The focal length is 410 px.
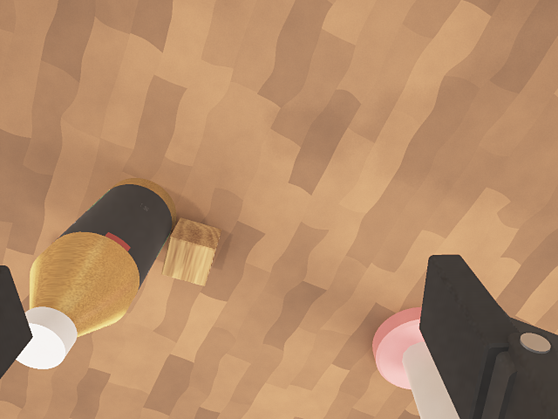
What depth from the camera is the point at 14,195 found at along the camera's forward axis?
35.7 cm

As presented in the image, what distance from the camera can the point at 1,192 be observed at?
35.6 cm

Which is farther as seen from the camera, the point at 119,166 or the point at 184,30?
the point at 119,166

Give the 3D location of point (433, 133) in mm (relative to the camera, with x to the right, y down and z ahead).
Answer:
(123, -61, 328)

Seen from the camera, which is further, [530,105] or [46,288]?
[530,105]

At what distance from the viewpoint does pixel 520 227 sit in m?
0.36

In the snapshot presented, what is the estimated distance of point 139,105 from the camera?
1.061 ft

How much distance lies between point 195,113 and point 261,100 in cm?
5.3

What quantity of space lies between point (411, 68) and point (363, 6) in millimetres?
58

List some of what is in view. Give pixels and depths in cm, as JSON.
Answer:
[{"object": "bottle", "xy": [95, 268], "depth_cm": 24.0}, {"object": "block", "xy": [191, 251], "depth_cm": 33.4}]

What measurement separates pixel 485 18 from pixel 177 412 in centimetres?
47.8

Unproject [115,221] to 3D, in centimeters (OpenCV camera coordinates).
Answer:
(-11.0, 0.8, 27.8)

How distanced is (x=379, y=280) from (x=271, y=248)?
10.6 cm

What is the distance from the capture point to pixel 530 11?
0.29m

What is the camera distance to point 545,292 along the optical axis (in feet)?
1.27

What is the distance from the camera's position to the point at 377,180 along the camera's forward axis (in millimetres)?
345

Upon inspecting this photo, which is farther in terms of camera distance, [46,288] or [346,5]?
[346,5]

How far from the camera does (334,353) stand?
16.66 inches
